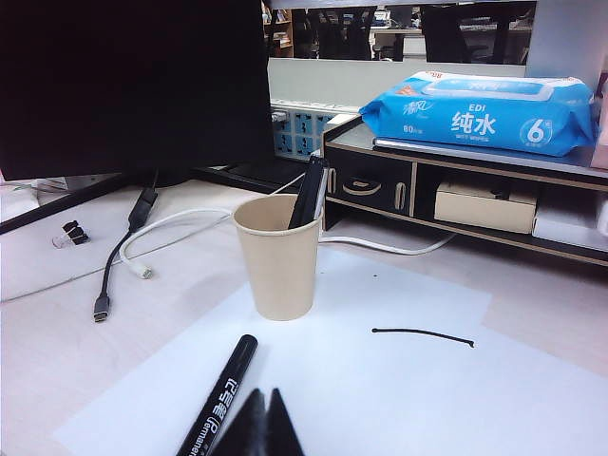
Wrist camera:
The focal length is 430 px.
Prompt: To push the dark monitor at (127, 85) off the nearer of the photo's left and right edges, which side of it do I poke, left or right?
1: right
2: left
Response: 1

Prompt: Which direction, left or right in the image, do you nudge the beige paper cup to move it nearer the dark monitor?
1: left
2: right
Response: 1

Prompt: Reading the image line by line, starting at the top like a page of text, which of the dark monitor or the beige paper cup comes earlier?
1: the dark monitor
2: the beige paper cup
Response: 1

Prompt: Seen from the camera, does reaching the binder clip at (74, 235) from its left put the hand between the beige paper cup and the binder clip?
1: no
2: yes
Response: 1

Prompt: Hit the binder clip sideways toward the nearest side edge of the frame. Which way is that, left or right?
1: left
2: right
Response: 1

